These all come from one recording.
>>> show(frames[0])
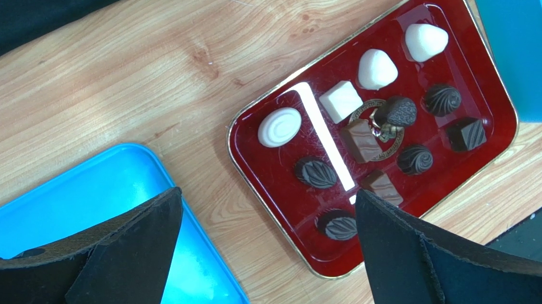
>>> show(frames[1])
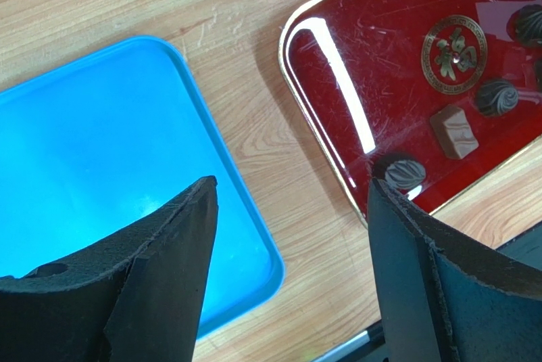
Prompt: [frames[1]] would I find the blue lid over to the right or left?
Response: left

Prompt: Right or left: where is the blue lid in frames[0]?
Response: right

